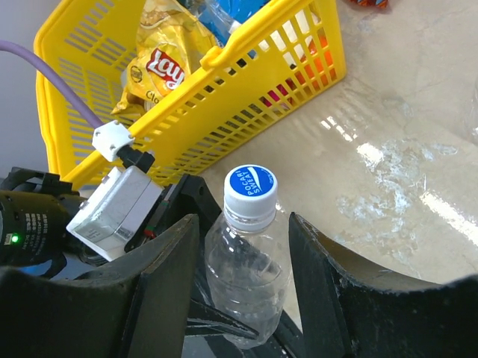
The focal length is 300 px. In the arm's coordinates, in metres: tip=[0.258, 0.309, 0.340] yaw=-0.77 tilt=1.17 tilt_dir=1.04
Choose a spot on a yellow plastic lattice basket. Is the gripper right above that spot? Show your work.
Yellow plastic lattice basket: pixel (281, 59)
Going straight down, the gripper lands at: (257, 221)
Offset right in the image ≈ -0.039 m, ignoring height (the point only appears right of the landing spot because of the viewpoint)
Offset up in the image ≈ 0.209 m
Image right, in the arm's axes = (cos(yaw), sin(yaw)) = (cos(-0.77), sin(-0.77)) = (0.718, -0.696)
Image up, in the arm's axes = (-sin(yaw), cos(yaw)) = (0.696, 0.718)
Move = offset right × image right + offset up × image up = -0.039 × (0.718, -0.696) + 0.209 × (0.696, 0.718) = (0.117, 0.177) m
Target = tip + move = (0.258, 0.309) + (0.117, 0.177) = (0.375, 0.486) m
Length of the move = √(0.117² + 0.177²) = 0.212 m
Lined up (within 0.02 m)? 0.212 ≥ 0.02, so no
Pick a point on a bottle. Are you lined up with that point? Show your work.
Bottle: pixel (248, 262)
Going straight down, the gripper lands at: (257, 221)
Offset right in the image ≈ -0.019 m
Offset up in the image ≈ -0.023 m
Image right, in the arm's axes = (cos(yaw), sin(yaw)) = (cos(-0.77), sin(-0.77)) = (0.718, -0.696)
Image up, in the arm's axes = (-sin(yaw), cos(yaw)) = (0.696, 0.718)
Move = offset right × image right + offset up × image up = -0.019 × (0.718, -0.696) + (-0.023) × (0.696, 0.718) = (-0.030, -0.003) m
Target = tip + move = (0.258, 0.309) + (-0.030, -0.003) = (0.228, 0.306) m
Length of the move = √((-0.030)² + (-0.003)²) = 0.030 m
Lined up (within 0.02 m)? 0.030 ≥ 0.02, so no
